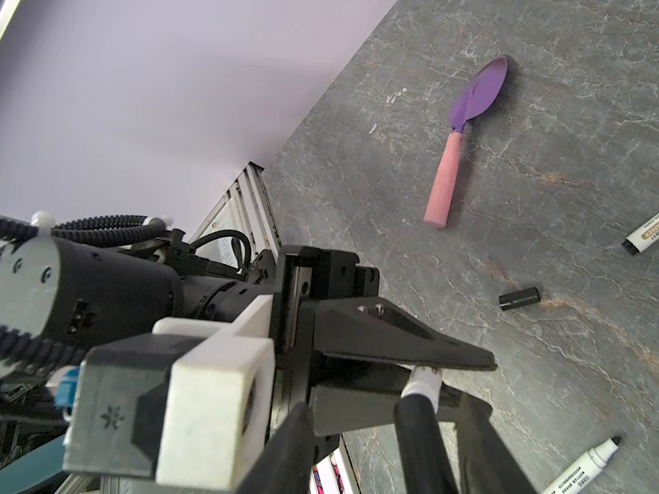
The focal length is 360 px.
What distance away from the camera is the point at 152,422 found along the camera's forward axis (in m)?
0.103

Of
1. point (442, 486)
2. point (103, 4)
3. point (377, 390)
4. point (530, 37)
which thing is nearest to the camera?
point (442, 486)

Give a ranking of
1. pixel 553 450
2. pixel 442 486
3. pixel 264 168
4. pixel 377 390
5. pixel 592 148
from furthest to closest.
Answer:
pixel 264 168
pixel 592 148
pixel 553 450
pixel 377 390
pixel 442 486

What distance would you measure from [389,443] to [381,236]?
21.5cm

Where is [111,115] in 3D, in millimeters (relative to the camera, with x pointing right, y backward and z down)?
(-335, -603, -194)

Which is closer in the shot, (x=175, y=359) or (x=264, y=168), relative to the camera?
(x=175, y=359)

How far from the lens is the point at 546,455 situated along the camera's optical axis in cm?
27.1

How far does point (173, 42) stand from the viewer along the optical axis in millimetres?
548

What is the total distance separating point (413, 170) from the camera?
438mm

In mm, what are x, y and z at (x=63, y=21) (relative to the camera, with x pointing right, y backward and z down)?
(-343, -506, -277)

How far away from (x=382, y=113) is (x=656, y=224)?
35.8 centimetres

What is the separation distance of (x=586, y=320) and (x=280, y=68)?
56.0 centimetres

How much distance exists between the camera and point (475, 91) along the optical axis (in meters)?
0.381

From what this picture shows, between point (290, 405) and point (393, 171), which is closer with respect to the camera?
point (290, 405)

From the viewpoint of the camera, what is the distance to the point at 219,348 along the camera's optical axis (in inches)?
4.48

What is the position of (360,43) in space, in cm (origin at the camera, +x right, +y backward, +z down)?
(5.7, -60.1, -33.3)

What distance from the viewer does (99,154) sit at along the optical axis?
64.5 centimetres

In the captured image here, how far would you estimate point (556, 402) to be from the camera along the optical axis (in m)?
0.273

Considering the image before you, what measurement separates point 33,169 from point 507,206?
2.349 feet

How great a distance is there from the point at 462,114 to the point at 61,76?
1.831 ft

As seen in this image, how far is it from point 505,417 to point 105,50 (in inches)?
25.84

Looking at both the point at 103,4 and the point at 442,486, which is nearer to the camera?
the point at 442,486

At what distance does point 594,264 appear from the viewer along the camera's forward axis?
10.76 inches
